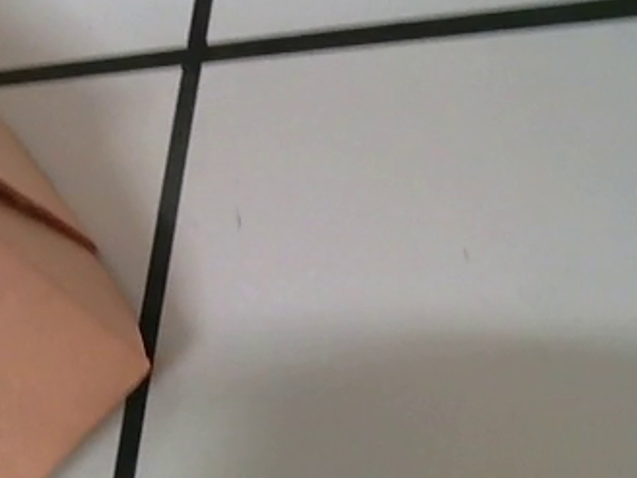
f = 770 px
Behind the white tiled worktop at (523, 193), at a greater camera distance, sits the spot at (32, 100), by 3.9 centimetres.
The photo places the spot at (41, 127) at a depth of 14.0 centimetres.
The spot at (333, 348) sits 10.7 centimetres from the camera.
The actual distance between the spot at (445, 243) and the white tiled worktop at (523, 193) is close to 1.2 centimetres.
